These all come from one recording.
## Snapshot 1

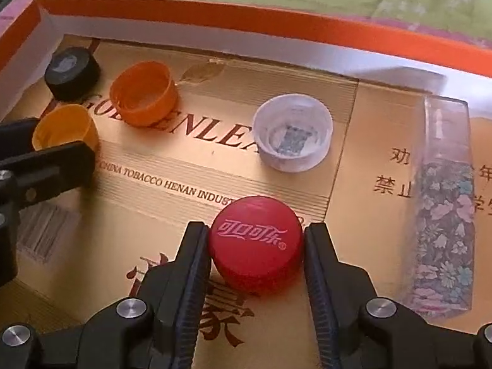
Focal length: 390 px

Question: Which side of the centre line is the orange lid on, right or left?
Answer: left

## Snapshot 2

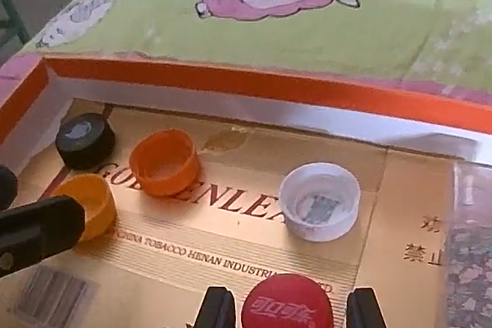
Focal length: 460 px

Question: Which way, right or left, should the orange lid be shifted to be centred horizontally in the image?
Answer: right

